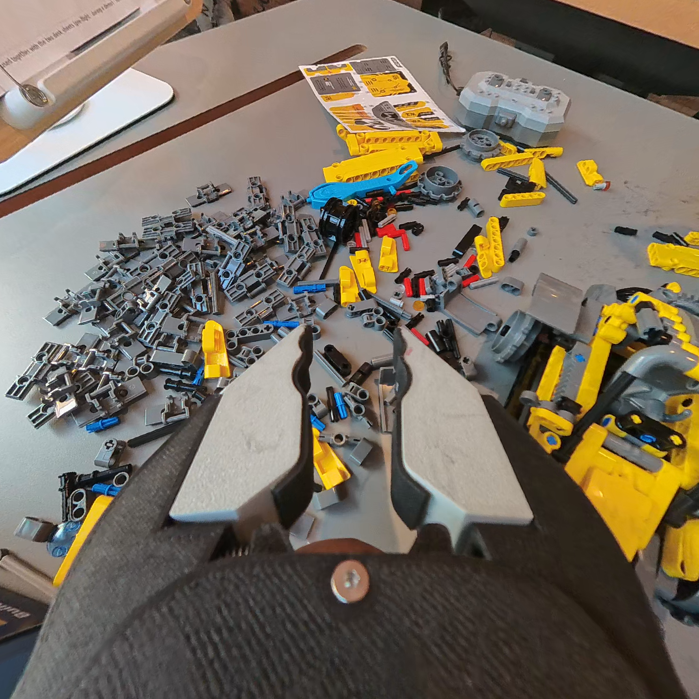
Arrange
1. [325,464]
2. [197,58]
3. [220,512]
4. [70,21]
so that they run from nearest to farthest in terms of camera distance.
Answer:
[220,512] < [325,464] < [70,21] < [197,58]

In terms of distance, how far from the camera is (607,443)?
0.453 feet

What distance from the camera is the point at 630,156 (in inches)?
13.22

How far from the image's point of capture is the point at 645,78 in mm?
406

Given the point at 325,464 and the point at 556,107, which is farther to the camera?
the point at 556,107

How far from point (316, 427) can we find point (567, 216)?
292mm

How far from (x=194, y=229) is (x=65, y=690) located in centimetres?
27.0

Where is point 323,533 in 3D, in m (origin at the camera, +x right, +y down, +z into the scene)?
(-0.013, 0.097, 0.164)

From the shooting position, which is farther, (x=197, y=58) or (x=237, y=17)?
(x=237, y=17)

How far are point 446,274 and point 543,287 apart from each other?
0.07m

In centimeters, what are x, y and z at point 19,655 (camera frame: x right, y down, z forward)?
(-12.8, 12.0, 12.2)

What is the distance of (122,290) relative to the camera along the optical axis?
219 mm

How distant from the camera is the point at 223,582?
0.159 feet

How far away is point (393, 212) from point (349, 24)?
391mm

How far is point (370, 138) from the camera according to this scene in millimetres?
304

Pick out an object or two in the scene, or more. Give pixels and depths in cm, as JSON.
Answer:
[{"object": "sticker sheet", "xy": [379, 98], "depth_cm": 37.3}, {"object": "grey battery box", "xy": [514, 104], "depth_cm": 31.3}, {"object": "half-built yellow vehicle model", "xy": [615, 424], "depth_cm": 13.7}, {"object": "grey table", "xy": [238, 116], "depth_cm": 34.7}, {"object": "black link", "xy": [337, 358], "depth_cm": 20.5}, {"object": "blue pin", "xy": [340, 403], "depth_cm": 19.2}]

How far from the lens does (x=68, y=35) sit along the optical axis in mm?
235

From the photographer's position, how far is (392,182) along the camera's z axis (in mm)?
286
